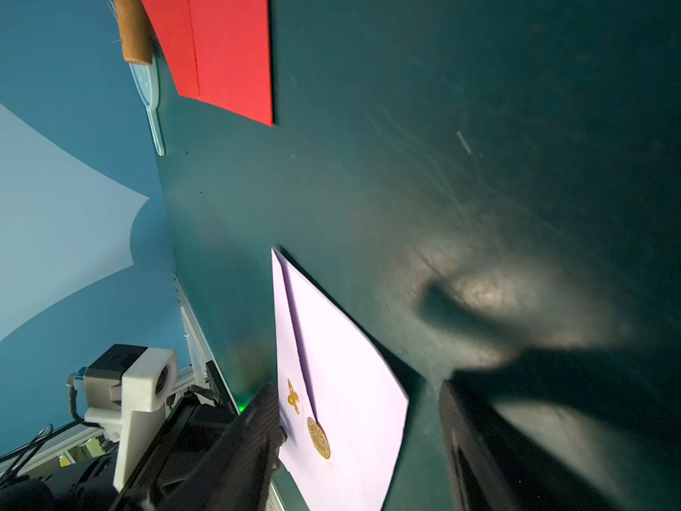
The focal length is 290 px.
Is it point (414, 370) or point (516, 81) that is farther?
point (414, 370)

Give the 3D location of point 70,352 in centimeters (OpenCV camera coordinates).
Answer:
(-50.4, 16.8, 57.4)

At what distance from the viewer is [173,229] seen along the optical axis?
490 millimetres

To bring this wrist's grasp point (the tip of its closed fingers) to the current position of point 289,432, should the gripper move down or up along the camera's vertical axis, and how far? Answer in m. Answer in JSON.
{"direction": "down", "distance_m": 0.090}

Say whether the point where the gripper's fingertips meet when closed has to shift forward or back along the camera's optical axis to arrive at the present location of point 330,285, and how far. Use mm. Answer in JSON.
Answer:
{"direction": "forward", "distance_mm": 39}

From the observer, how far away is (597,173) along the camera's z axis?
50 millimetres

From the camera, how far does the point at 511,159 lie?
2.43 inches

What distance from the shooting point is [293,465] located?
0.262 m

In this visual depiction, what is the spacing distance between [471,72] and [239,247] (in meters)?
0.205

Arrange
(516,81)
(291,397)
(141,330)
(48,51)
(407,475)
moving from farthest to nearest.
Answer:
1. (141,330)
2. (48,51)
3. (291,397)
4. (407,475)
5. (516,81)

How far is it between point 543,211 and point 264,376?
0.259 m

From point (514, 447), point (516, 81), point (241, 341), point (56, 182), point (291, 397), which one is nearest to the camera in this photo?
point (516, 81)

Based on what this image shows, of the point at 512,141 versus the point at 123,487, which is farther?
the point at 123,487

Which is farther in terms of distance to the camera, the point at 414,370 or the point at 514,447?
the point at 414,370

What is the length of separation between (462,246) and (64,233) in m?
0.601

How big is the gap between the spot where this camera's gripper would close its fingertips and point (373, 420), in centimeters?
4.8

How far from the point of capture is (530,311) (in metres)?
0.067

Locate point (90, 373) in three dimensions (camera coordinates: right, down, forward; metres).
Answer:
(-0.181, 0.079, 0.222)

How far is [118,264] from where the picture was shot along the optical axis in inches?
20.99

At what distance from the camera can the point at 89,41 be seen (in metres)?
0.358

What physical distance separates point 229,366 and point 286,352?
0.229 metres

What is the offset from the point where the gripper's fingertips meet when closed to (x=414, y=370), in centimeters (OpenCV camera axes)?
(2.2, -0.7, 0.7)

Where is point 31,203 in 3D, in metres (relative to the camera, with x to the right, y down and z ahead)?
(-0.434, -0.069, 0.423)

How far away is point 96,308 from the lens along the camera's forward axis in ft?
1.822

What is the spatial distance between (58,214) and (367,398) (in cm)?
54.5

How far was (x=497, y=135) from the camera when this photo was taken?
6.2cm

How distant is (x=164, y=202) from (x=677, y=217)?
571mm
